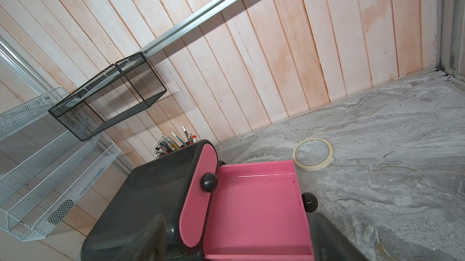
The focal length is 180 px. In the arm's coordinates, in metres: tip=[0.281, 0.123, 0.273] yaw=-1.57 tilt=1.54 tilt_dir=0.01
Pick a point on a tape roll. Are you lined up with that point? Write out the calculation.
Tape roll: pixel (306, 167)
Going straight down, the gripper lands: below the image
Gap right in the image ≈ 0.034 m
Gap up in the image ≈ 0.267 m
Image right, in the arm's axes = (cos(yaw), sin(yaw)) = (cos(-1.57), sin(-1.57)) = (0.001, -1.000)
Image up, in the arm's axes = (-sin(yaw), cos(yaw)) = (1.000, 0.001)
Move = gap right × image right + gap up × image up = 0.034 × (0.001, -1.000) + 0.267 × (1.000, 0.001) = (0.267, -0.034) m
Target = tip + move = (0.281, 0.123) + (0.267, -0.034) = (0.548, 0.089) m
Distance to move = √(0.267² + (-0.034)²) = 0.269 m
Lined up (within 0.02 m)? 0.269 ≥ 0.02, so no
